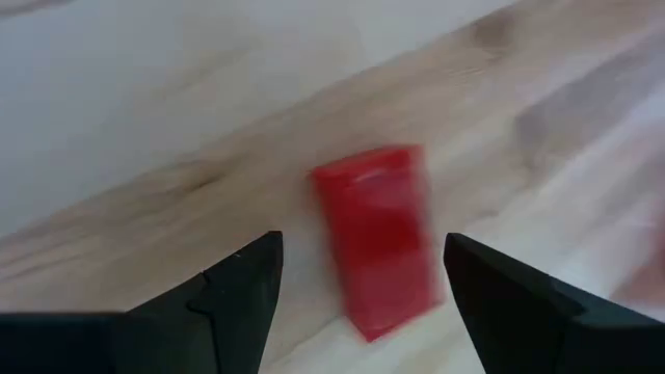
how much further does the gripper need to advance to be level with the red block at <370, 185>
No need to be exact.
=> ~0.01 meters.
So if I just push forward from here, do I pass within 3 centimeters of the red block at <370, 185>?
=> Yes.
